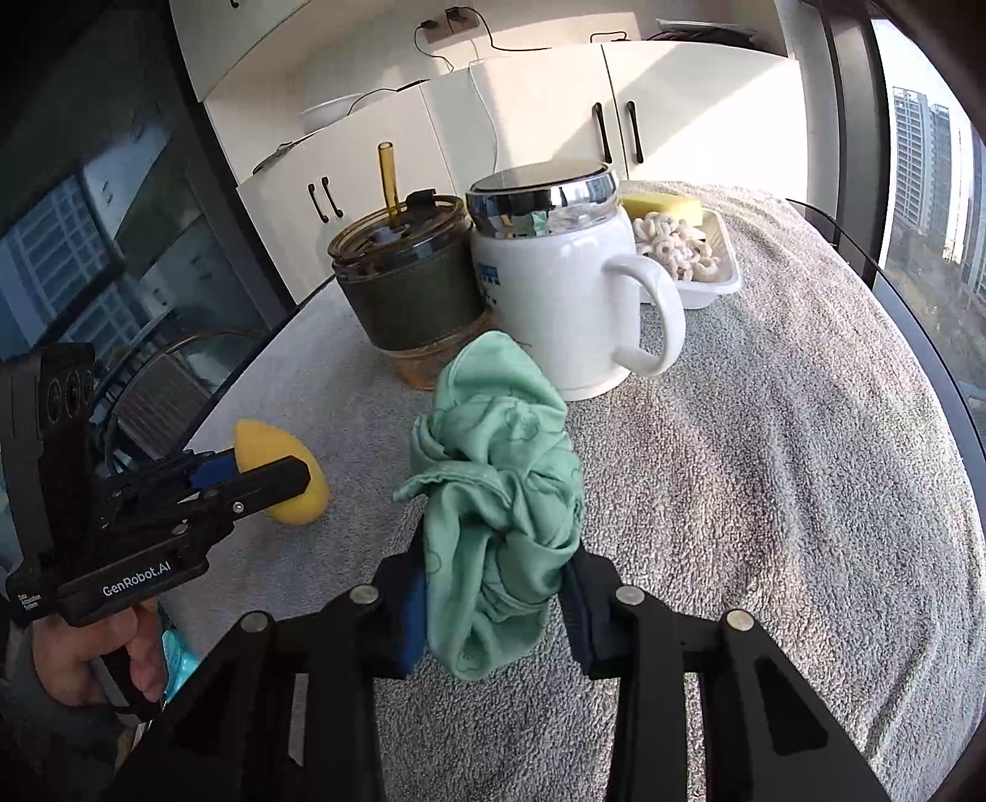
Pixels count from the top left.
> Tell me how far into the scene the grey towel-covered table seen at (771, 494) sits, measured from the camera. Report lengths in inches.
It's about 5.4 in away.
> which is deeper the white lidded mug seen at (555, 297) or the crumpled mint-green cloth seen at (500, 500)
The white lidded mug is more distant.
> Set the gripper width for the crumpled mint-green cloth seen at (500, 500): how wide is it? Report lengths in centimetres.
The crumpled mint-green cloth seen at (500, 500): about 4.2 cm.
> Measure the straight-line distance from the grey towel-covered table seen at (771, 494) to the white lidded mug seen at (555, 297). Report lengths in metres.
Looks like 0.136 m.
